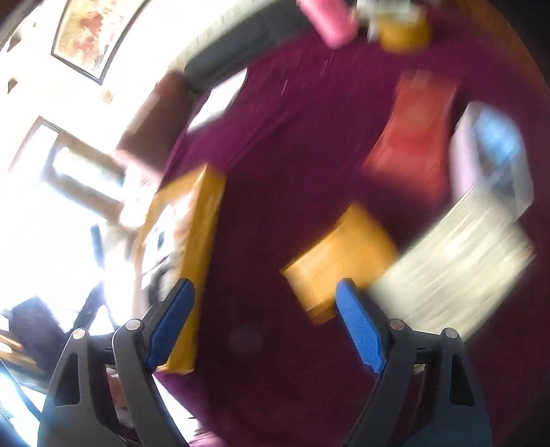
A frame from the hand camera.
In the real scene, the point at <433, 237> and the point at <208, 170> are separated by 0.313 m, point to point.
Measured in 3D, the distance from the point at <359, 141> to the point at <274, 262> is 0.167 m.
In the comparison between the point at <251, 249> and the point at <433, 237>, the closer to the camera is the point at <433, 237>.
Along the camera's viewing axis, the point at <274, 262> is 0.228 m out.
The distance between the lens and the point at <208, 170> is 0.325 m.
In this image, the depth of the point at <359, 141> is roughly 0.210 m.
Looking at the point at <184, 180> and the point at <110, 116>, what sits nearer the lens is the point at <184, 180>.
